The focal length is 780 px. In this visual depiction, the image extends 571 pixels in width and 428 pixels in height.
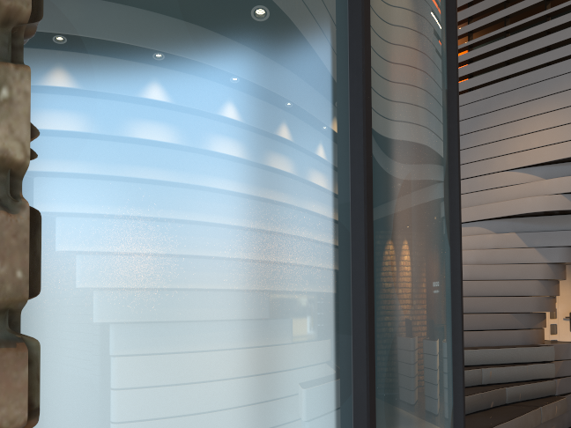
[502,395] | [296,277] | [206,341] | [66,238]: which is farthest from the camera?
[502,395]

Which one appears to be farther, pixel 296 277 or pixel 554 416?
pixel 554 416

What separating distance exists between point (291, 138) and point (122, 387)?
1.32 feet

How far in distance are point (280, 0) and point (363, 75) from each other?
177 mm

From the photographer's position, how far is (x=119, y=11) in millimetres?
890

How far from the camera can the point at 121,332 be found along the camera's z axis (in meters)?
0.85

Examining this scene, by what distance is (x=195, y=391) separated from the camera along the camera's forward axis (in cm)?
90

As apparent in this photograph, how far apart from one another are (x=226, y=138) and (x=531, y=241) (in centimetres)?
804

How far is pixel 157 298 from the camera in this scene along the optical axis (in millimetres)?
881

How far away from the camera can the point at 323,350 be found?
3.52 feet

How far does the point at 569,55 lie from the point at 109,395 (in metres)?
8.19

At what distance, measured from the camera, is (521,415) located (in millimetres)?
6694

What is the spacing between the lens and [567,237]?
27.3 feet

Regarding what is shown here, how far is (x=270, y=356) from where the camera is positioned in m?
0.99

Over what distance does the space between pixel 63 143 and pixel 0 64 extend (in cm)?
33

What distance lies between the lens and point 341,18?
1.17m

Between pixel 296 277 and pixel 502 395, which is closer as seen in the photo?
pixel 296 277

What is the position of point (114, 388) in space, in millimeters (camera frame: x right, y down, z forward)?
(-184, 188, 837)

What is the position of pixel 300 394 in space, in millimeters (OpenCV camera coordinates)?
(21, 242, 1026)

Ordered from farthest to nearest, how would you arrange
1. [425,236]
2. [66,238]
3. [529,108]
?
[529,108] → [425,236] → [66,238]

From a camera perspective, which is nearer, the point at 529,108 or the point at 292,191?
the point at 292,191

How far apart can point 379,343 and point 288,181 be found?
322mm

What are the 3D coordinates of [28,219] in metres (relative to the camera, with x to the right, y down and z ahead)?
(-0.16, 0.00, 0.50)
